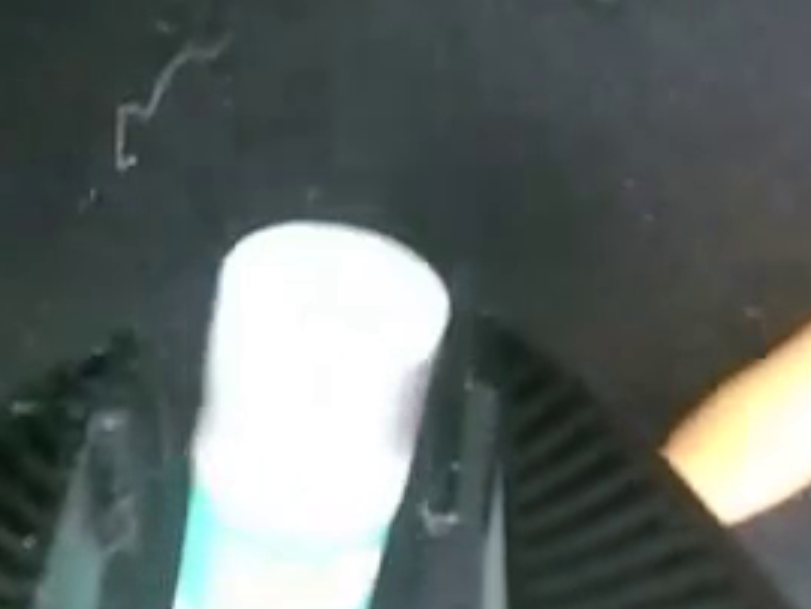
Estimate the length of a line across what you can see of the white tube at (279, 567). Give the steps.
Real span ~ 1.8 cm
Edges: (184, 543), (371, 590)
Apparent span = sqrt((371 - 184)**2 + (590 - 543)**2) = 193 px
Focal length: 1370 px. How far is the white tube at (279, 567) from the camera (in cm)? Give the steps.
Depth = focal length * real span / apparent span = 1370 * 1.8 / 193 = 12.8 cm
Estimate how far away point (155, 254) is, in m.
0.13
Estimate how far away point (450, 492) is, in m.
0.12
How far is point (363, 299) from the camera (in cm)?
11.8
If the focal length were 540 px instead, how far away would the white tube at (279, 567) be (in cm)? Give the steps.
Depth = focal length * real span / apparent span = 540 * 1.8 / 193 = 5.0 cm
